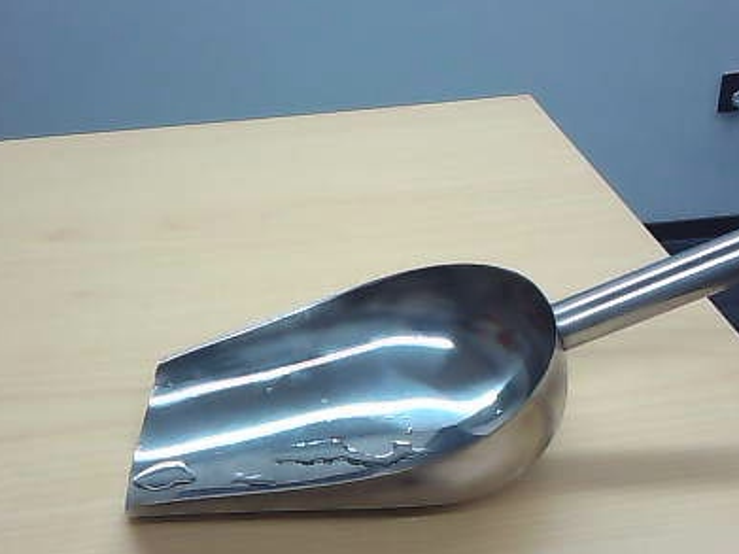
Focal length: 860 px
* **closest between the surface at <327, 241> and the surface at <222, 10>:** the surface at <327, 241>
* **additional distance the surface at <309, 174> beyond the surface at <431, 360>:** 25.0 cm
* **distance from the surface at <327, 241> to the surface at <409, 365>:** 16.9 cm
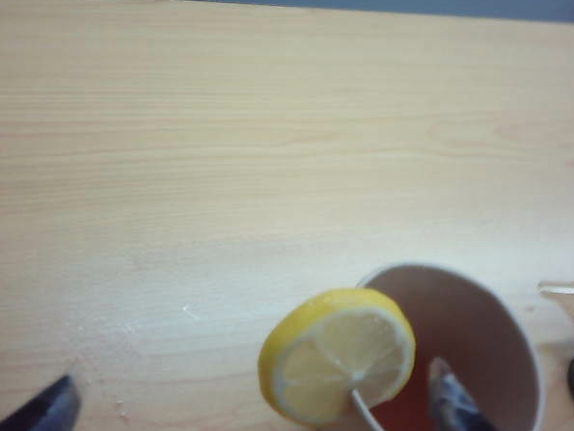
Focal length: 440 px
* **closest between the surface at <493, 413> and the surface at <281, 326>:** the surface at <281, 326>
* **additional distance the surface at <441, 102> beyond the surface at <394, 274>:** 22.8 cm
* **distance from the surface at <281, 326> to the surface at <117, 283>:** 14.7 cm
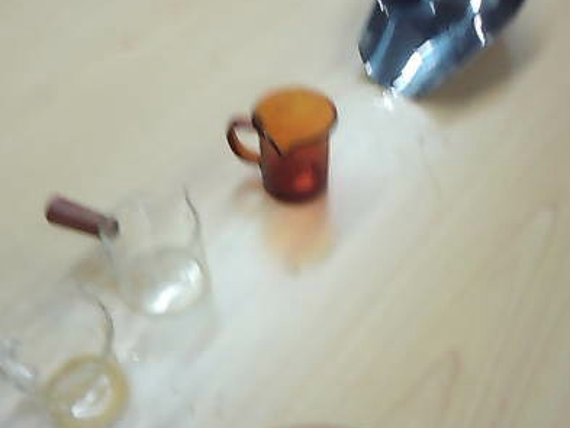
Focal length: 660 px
* **closest between the surface at <55, 147> and the surface at <567, 312>:** the surface at <567, 312>
* **additional distance the surface at <225, 12> beyond the surface at <163, 322>:** 22.6 cm
* **distance from the surface at <225, 12> to the surface at <315, 341>:** 36.9 cm
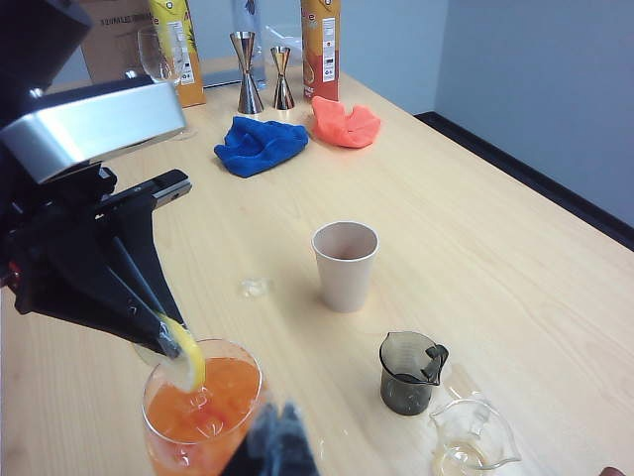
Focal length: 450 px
* **closest between the surface at <592, 64> and the surface at <497, 106>:** the surface at <592, 64>
* **additional distance the surface at <582, 207> beyond the surface at <84, 285>:** 181.7 cm
* **distance from the surface at <448, 395> to the surface at <10, 425>:** 43.6 cm
